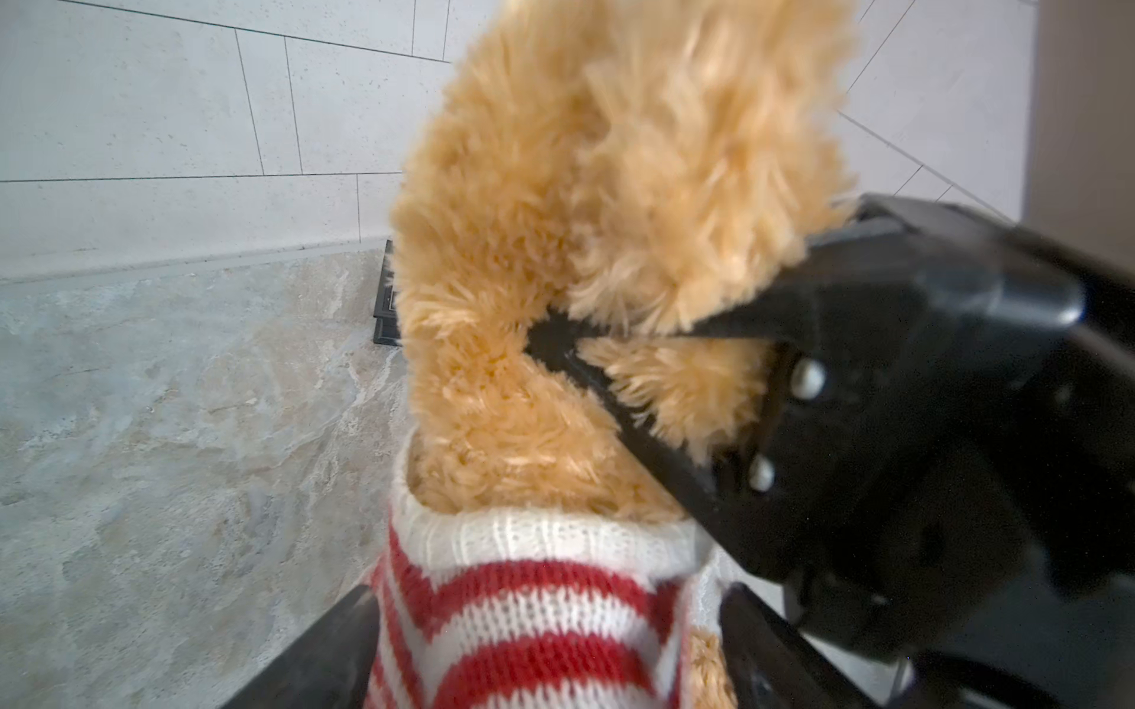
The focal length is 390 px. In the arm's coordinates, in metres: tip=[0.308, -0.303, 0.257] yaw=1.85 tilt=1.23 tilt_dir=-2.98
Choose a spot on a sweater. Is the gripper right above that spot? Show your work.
Sweater: at (522, 613)
Where the gripper would land: (544, 607)
Error right in the image ~ -0.010 m
Error up in the image ~ -0.006 m
Image right, in the arm's axes = (cos(yaw), sin(yaw)) = (cos(1.85), sin(1.85)) = (-0.276, 0.961)
Image up, in the arm's axes = (-sin(yaw), cos(yaw)) = (-0.961, -0.276)
Move = error right * image right + error up * image up = -0.010 * (-0.276, 0.961) + (-0.006) * (-0.961, -0.276) = (0.009, -0.008) m
Goal = tip + move = (0.308, -0.303) + (0.009, -0.008) = (0.317, -0.311) m
Length of the move = sqrt(0.009**2 + (-0.008)**2) = 0.012 m
Lined up (within 0.02 m)? 0.012 < 0.02, so yes
